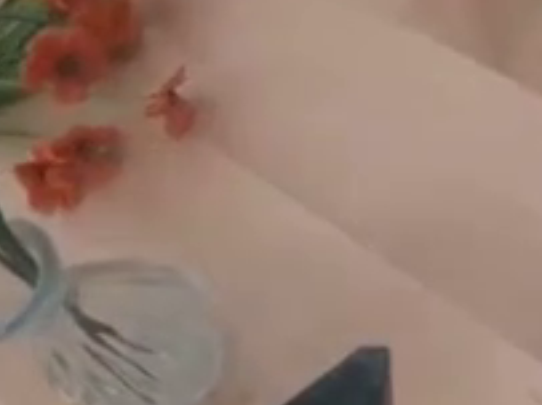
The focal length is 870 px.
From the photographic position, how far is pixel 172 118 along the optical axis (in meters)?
0.407

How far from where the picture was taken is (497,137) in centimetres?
35.1

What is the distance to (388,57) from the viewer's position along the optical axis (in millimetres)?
387

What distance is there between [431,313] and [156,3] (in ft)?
0.707

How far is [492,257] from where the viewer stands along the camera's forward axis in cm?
33.2

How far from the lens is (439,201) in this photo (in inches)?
13.77

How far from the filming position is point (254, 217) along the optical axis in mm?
379

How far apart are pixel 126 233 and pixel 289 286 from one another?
0.274 ft

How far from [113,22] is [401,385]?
0.225m

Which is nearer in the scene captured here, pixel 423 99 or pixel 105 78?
pixel 423 99

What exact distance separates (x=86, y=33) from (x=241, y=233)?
0.117m

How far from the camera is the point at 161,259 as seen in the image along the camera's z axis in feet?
1.271

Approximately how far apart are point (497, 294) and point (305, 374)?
82 mm

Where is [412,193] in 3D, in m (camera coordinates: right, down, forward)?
(0.059, -0.004, 0.356)

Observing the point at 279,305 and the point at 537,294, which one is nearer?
the point at 537,294

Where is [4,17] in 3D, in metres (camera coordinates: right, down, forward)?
(-0.126, -0.089, 0.455)

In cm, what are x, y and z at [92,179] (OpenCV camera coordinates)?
(-7.9, -1.0, 41.8)

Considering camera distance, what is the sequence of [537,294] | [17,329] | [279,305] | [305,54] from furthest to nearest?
[305,54] > [279,305] > [537,294] > [17,329]

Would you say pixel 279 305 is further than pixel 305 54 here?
No

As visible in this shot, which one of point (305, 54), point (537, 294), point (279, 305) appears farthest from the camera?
point (305, 54)

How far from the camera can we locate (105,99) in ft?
1.425

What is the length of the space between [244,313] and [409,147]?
3.85 inches

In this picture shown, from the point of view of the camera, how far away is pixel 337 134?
1.248 feet
